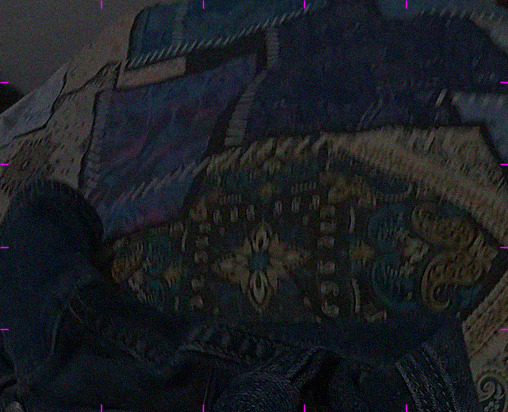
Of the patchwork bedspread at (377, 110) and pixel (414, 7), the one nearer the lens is the patchwork bedspread at (377, 110).
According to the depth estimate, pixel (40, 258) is 6.7 inches from the camera.
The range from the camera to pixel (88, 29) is 47.7 inches.
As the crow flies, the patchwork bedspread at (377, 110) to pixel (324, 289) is 5.1 inches.
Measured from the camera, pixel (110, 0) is 44.9 inches away.
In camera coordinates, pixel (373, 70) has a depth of 10.4 inches.
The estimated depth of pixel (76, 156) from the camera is 16.4 inches.
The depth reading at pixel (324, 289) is 5.9 inches.
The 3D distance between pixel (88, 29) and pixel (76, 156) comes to 41.4 inches.
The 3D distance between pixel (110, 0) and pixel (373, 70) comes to 47.3 inches.
